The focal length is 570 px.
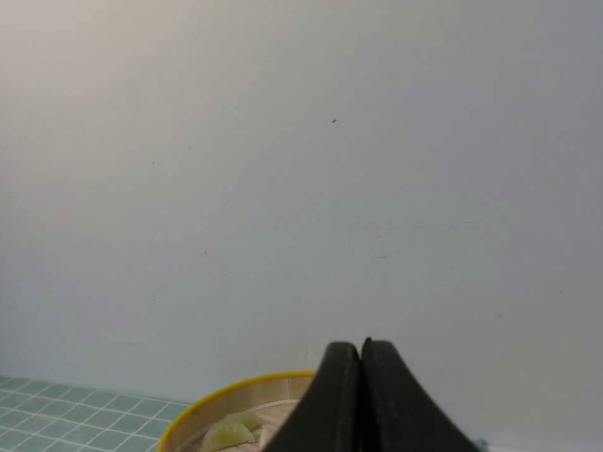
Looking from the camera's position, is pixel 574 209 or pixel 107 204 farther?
pixel 107 204

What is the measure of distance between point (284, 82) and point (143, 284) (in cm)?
29.0

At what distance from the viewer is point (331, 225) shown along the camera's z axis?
0.57m

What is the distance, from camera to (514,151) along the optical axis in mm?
486

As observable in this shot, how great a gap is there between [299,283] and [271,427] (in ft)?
0.48

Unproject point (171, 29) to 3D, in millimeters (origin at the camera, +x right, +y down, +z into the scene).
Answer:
(-124, -190, 565)

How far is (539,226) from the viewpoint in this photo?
1.632 ft

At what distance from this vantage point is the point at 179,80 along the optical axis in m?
0.58

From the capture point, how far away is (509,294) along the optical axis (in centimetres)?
52.5

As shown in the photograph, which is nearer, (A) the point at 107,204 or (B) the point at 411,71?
(B) the point at 411,71

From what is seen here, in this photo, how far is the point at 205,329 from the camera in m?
0.66

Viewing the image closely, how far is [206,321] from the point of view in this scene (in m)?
0.65

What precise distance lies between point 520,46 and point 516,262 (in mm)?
189

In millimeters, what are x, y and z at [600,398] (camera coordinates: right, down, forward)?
(285, 165, 526)

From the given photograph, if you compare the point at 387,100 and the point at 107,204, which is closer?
the point at 387,100

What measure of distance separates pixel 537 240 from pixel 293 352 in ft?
0.93

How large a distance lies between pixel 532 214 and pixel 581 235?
0.05 m

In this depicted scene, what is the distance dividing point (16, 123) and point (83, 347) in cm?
27.7

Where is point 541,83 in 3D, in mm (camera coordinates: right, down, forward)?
(199, -119, 464)

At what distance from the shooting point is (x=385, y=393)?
93 mm

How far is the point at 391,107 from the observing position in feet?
1.68
